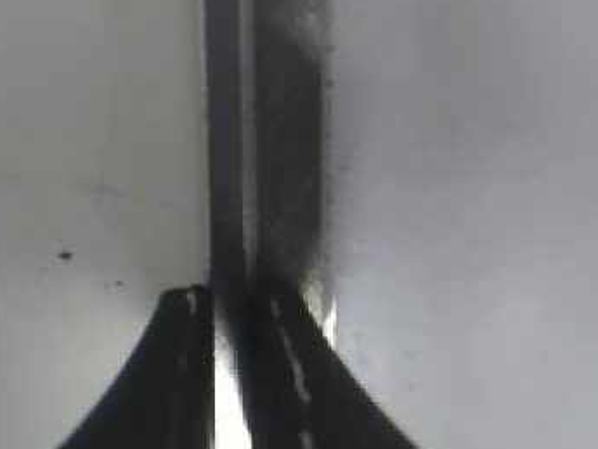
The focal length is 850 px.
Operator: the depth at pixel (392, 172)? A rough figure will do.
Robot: Estimated at 12 cm.
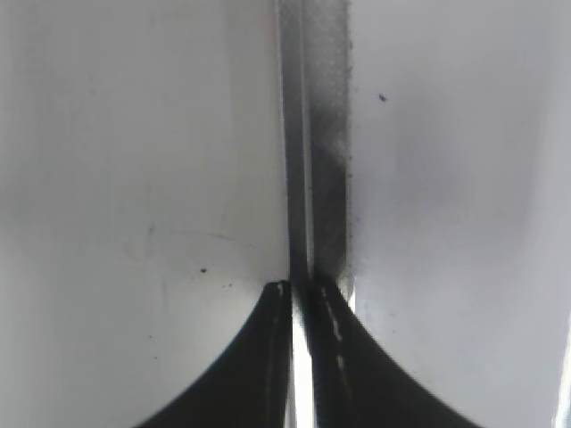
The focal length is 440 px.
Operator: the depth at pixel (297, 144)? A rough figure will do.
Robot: Estimated at 11 cm.
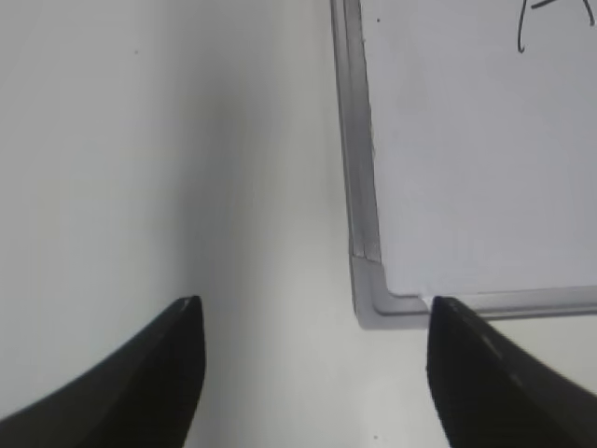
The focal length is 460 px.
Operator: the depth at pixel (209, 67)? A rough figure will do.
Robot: Estimated at 32 cm.
